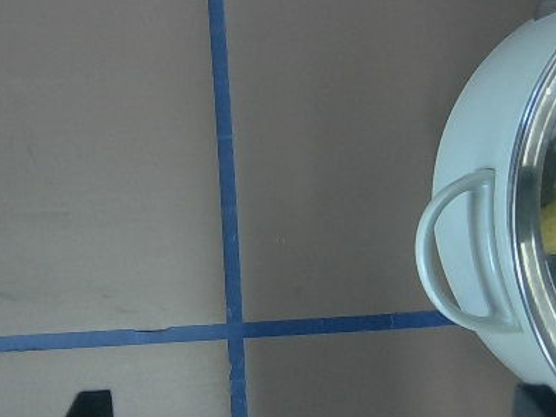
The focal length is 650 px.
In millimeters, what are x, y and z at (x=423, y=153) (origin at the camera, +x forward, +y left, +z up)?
(412, -91, 35)

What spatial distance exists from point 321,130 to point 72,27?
0.559 feet

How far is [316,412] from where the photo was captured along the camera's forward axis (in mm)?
417

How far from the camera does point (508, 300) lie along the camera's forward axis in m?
0.290

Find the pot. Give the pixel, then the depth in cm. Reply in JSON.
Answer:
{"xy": [478, 136], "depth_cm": 31.4}

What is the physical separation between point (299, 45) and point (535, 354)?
22.5 cm

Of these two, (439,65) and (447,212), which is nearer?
(447,212)

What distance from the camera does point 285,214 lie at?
0.412m

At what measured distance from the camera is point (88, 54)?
404 mm

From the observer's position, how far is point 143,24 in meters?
0.404

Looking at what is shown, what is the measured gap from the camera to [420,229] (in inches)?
11.57

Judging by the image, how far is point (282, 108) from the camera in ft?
1.341

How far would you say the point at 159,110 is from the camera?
40.7 cm

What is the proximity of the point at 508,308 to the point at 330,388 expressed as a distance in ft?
0.519

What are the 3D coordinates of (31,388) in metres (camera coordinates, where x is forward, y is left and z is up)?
(0.413, 0.154, -0.112)

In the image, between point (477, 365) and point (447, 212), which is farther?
point (477, 365)

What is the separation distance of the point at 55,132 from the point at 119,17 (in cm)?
8.3
